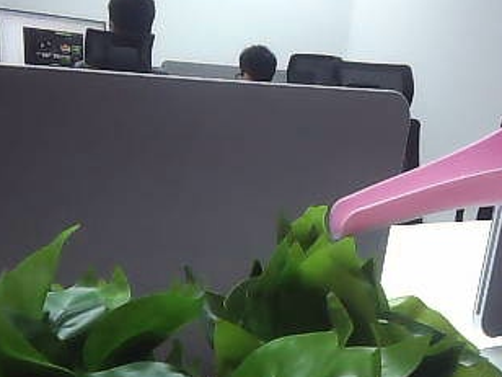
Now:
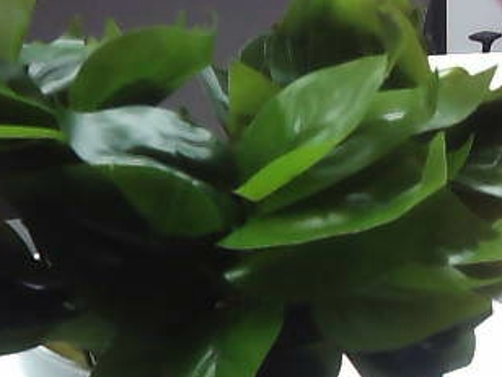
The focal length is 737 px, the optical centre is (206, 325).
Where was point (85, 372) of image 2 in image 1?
out of view
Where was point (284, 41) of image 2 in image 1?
[261, 298]
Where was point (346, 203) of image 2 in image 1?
out of view
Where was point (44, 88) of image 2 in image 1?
[61, 335]
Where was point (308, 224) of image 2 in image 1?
out of view
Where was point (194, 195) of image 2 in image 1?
out of view
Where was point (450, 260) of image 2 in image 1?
out of view
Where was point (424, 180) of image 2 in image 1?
out of view
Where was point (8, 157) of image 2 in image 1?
out of view
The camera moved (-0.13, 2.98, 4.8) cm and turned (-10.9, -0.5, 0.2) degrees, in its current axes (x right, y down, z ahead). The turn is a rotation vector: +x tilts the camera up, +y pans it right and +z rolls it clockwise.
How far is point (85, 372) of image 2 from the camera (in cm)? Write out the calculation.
Same point in image 1: out of view, so can't triangulate
Estimated depth ≈ 31.4 cm
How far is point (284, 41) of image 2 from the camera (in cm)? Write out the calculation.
Same point in image 1: (261, 298)
Lens distortion: small
With the camera's turn undone = (261, 298) rotated by (10.9, 0.5, -0.2) degrees = (269, 155)
Shift in y = 155 - 41 = 114 px
Pixels from centre = 155 - 325 = -170 px
Depth = (focal length * move down - pixels from centre * move ahead) / shift = (737 * 2.98 - (-170) * 4.8) / 114 = (2196.26 - (-816)) / 114 = 3012.26 / 114 = 26.4 cm
